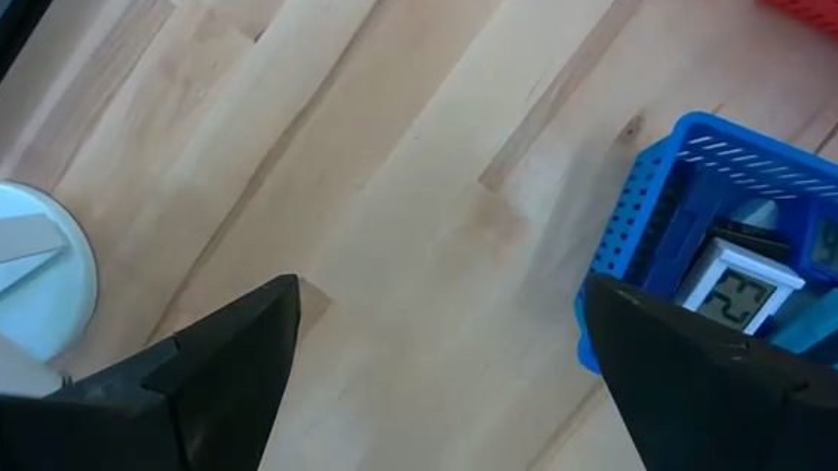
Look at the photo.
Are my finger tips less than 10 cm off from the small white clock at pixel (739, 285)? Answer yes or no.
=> no
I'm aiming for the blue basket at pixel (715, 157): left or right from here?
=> right
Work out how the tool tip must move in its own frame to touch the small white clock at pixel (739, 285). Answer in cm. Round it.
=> right by 14 cm, down by 5 cm and forward by 9 cm
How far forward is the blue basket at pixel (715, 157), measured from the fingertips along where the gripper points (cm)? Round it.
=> 12 cm
